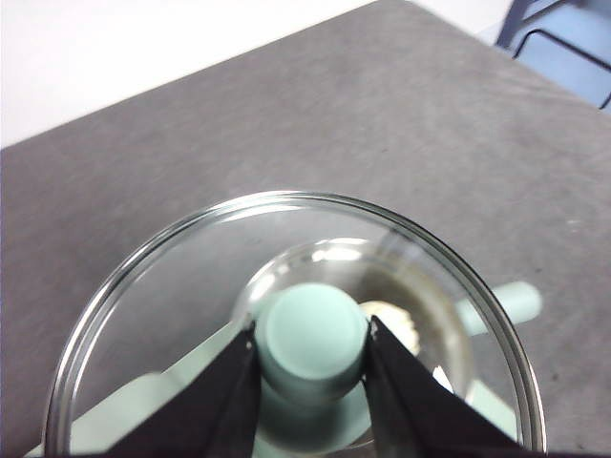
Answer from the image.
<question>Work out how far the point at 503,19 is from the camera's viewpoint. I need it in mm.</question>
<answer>Around 1344 millimetres.</answer>
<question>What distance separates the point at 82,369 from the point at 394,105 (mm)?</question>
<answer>It's about 602 millimetres.</answer>
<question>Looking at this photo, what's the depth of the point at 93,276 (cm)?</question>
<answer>I'd say 43.3 centimetres.</answer>
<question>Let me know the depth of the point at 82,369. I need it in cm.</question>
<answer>It's roughly 14.2 centimetres from the lens.</answer>
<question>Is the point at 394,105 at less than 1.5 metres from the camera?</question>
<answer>Yes</answer>
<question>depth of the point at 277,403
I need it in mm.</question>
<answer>Its depth is about 107 millimetres.</answer>
